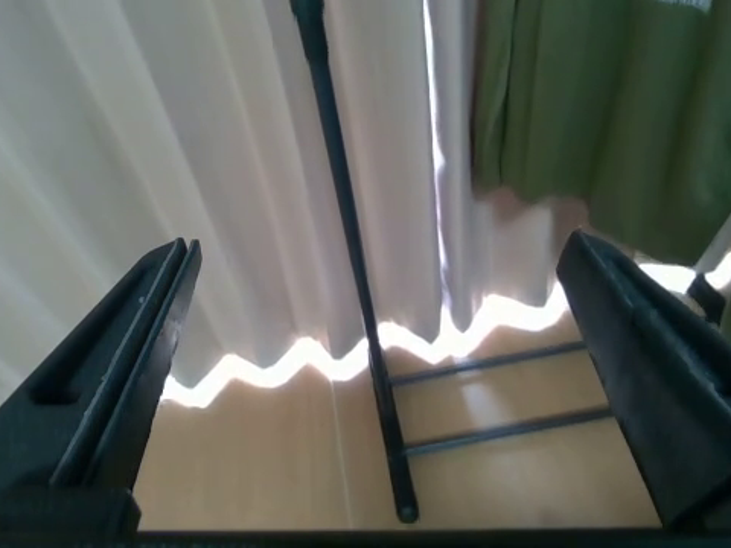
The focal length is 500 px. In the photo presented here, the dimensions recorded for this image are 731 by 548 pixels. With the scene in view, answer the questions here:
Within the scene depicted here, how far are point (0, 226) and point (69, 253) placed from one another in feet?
0.350

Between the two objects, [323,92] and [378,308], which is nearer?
[323,92]

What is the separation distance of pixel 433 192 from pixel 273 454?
1.962ft

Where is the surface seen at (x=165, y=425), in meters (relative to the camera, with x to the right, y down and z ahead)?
(-0.445, 0.336, 1.087)

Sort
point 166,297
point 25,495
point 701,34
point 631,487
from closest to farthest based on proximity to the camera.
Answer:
point 25,495, point 166,297, point 701,34, point 631,487

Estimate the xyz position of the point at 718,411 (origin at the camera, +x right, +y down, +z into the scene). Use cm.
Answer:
(6.9, 2.7, 10.0)

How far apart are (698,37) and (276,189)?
58.9 centimetres

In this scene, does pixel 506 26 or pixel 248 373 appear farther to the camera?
pixel 248 373

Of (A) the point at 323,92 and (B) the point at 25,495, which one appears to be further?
(A) the point at 323,92

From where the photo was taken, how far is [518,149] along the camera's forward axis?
735mm

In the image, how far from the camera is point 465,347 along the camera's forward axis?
42.61 inches

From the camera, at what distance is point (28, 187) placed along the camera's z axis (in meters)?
0.721

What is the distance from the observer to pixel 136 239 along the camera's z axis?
2.751ft

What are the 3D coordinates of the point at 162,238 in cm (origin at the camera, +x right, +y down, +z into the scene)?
(-35.9, -6.4, 86.4)

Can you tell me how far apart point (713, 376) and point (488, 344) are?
39.11 inches

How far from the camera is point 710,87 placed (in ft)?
1.729

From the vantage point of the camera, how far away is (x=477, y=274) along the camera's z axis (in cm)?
100.6

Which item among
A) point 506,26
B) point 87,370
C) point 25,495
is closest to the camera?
point 25,495

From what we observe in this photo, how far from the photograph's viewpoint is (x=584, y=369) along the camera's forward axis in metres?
1.015

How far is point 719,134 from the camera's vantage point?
55.4 cm

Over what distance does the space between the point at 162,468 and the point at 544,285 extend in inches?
34.31

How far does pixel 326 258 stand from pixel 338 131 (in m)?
0.368

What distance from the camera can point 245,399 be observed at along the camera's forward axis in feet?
3.572
